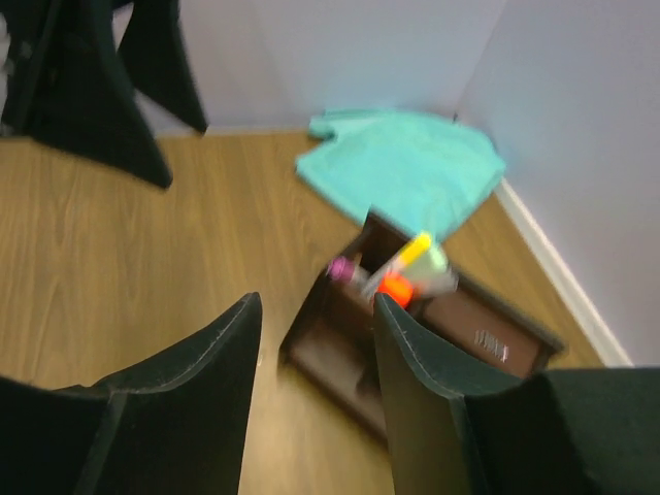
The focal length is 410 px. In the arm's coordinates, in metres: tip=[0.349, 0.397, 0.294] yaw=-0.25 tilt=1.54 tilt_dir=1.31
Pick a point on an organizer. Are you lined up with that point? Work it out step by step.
Organizer: at (332, 350)
Where the gripper would land, going straight down: (269, 460)
Error right in the image ≈ 0.050 m
Error up in the image ≈ 0.088 m
Image right, in the arm's axes = (cos(yaw), sin(yaw)) = (cos(-0.25), sin(-0.25)) = (0.969, -0.247)
Image up, in the arm's axes = (-sin(yaw), cos(yaw)) = (0.247, 0.969)
Move = error right × image right + error up × image up = 0.050 × (0.969, -0.247) + 0.088 × (0.247, 0.969) = (0.070, 0.073) m
New position = tip + move = (0.349, 0.397) + (0.070, 0.073) = (0.419, 0.470) m
Distance to move = √(0.070² + 0.073²) = 0.101 m
Lined up (within 0.02 m)? 0.101 ≥ 0.02, so no
